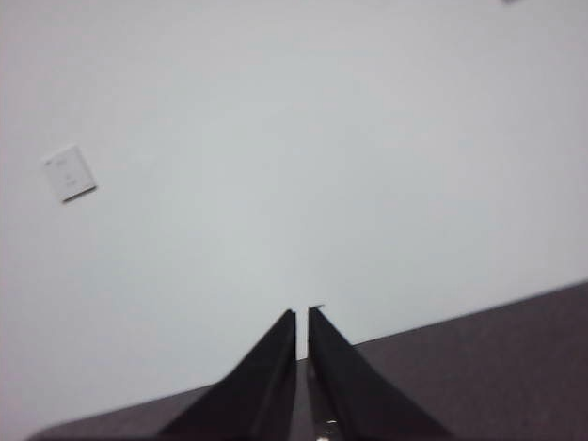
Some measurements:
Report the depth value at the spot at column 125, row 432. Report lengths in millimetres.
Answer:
839
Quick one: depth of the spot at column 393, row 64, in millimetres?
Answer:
705
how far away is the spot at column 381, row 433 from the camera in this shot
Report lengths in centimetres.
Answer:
7
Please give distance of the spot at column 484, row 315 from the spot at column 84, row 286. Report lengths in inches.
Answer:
31
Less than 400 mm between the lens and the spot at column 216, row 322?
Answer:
Nope.
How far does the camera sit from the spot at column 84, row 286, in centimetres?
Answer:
91
